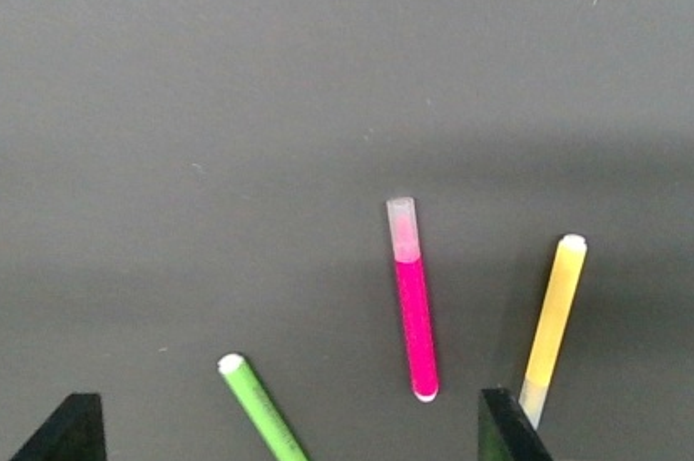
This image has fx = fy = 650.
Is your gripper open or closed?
It is open.

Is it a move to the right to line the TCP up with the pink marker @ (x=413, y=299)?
Yes.

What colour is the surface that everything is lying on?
The surface is dark grey.

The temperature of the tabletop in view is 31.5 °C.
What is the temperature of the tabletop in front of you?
31.5 °C

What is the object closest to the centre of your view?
It is a bright pink marker with a translucent cap.

